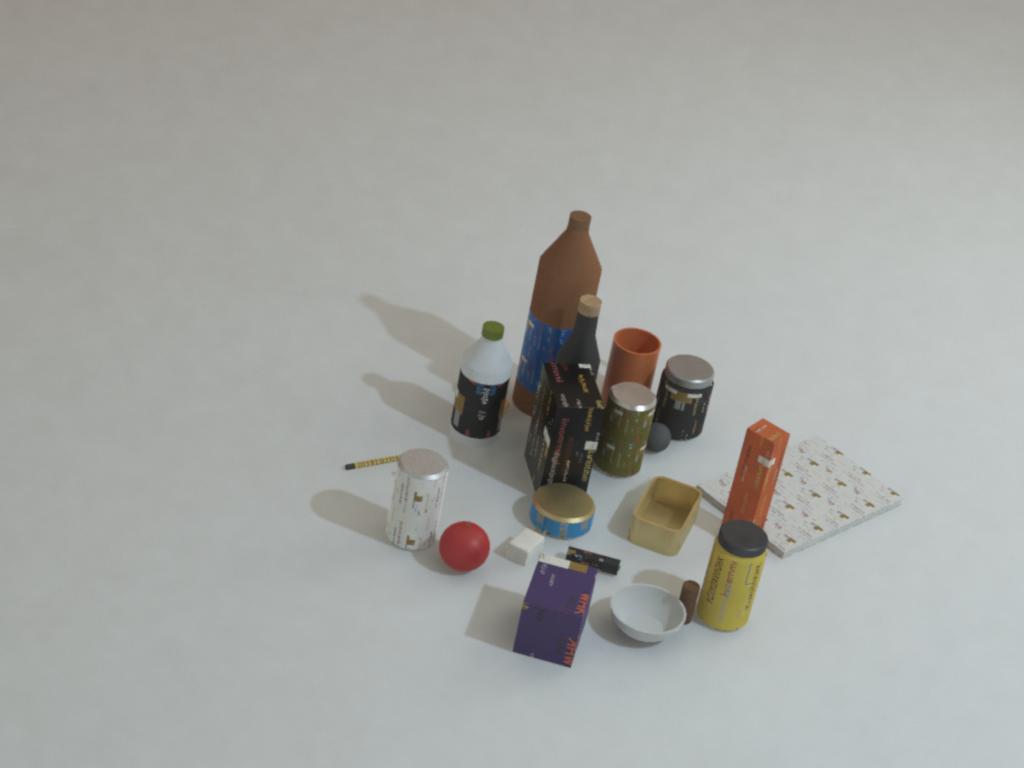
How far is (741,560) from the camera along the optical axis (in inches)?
112.04

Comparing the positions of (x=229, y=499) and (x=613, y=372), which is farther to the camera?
(x=613, y=372)

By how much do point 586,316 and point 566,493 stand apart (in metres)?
0.241

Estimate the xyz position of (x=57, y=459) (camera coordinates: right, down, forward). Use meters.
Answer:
(-0.594, 0.099, 2.983)

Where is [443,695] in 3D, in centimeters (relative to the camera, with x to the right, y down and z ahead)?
(-8.2, 37.2, 272.7)

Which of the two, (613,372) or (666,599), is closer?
(666,599)

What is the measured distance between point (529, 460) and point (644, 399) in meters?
0.179

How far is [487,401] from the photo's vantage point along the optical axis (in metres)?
3.115

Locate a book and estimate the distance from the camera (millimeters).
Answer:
(813, 497), 3169 millimeters

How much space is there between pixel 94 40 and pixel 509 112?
73.4 cm

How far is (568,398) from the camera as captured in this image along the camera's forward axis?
9.886 ft

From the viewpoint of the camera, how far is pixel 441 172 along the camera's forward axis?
3.789m

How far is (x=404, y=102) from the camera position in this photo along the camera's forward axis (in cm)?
397.5

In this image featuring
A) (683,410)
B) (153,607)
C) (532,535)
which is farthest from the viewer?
(683,410)

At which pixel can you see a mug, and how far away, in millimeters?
(631,359), 3219 millimeters

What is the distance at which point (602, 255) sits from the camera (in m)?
3.649

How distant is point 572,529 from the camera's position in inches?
118.34

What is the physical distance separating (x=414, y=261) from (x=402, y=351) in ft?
0.844

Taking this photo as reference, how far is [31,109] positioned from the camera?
374.0cm
